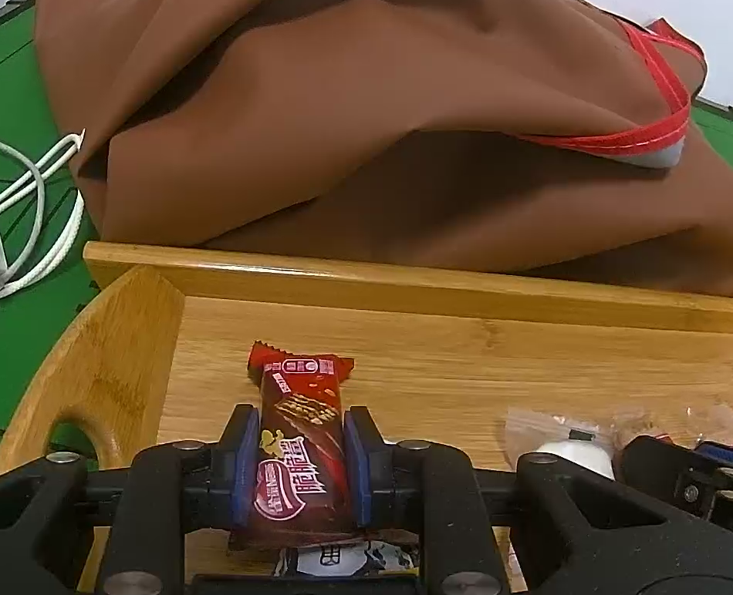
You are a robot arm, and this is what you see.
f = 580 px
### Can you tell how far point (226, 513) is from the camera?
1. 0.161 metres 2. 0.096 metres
2

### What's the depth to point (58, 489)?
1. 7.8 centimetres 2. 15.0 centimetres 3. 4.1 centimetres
1

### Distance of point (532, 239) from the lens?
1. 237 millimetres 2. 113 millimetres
1

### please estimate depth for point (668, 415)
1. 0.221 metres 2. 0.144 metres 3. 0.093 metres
1

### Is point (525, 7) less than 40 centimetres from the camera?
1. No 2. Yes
2

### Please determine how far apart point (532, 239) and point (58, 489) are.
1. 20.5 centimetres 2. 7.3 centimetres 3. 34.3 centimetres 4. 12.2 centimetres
1

